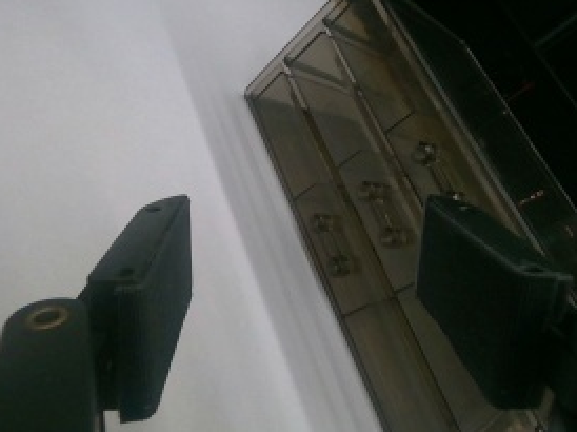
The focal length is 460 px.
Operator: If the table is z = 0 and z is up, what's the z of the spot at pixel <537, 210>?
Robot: 86 mm
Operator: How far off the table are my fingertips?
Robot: 86 mm
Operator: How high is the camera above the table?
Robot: 151 mm
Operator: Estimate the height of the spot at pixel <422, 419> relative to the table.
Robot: 24 mm
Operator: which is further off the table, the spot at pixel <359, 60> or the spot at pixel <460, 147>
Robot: The spot at pixel <460, 147>
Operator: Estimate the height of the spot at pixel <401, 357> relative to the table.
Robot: 27 mm
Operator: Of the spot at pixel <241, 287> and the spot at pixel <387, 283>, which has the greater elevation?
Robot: The spot at pixel <387, 283>
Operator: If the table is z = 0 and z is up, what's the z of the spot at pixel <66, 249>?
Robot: 0 mm
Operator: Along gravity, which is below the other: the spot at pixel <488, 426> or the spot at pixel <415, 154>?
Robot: The spot at pixel <488, 426>
